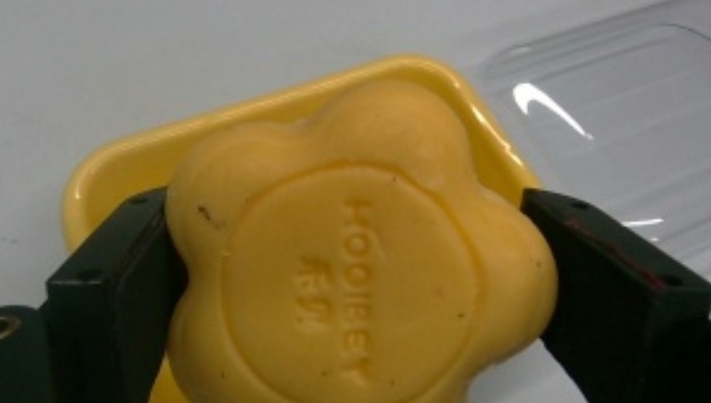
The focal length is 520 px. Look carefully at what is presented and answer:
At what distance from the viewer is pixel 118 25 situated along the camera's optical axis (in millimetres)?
207

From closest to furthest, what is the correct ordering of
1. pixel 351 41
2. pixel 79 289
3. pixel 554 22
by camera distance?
1. pixel 79 289
2. pixel 351 41
3. pixel 554 22

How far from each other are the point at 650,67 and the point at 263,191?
0.730ft

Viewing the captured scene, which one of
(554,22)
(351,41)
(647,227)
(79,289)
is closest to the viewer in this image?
(79,289)

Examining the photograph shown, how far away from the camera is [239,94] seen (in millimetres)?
199

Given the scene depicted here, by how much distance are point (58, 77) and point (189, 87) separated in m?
0.052

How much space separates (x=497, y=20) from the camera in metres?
0.236

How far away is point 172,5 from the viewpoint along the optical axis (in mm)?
215

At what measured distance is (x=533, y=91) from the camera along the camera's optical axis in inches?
8.67

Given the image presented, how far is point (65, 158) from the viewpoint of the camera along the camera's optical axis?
0.176 m

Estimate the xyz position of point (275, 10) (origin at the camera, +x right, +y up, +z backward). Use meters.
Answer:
(-0.035, 0.083, -0.222)

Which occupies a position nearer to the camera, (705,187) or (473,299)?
(473,299)

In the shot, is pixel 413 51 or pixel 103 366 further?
pixel 413 51

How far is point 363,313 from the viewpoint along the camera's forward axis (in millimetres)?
71

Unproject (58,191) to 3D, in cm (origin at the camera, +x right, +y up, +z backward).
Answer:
(-10.3, 0.3, -17.0)

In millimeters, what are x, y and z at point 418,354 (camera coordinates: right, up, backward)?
(8, -21, -71)

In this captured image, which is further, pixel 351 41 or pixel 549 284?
pixel 351 41

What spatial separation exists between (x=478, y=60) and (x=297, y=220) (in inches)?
6.91

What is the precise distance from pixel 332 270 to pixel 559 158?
0.524 feet

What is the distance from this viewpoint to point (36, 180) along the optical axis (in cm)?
17.1

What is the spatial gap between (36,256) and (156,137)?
61 mm

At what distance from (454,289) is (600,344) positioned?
0.085 ft

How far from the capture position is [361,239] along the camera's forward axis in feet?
0.232
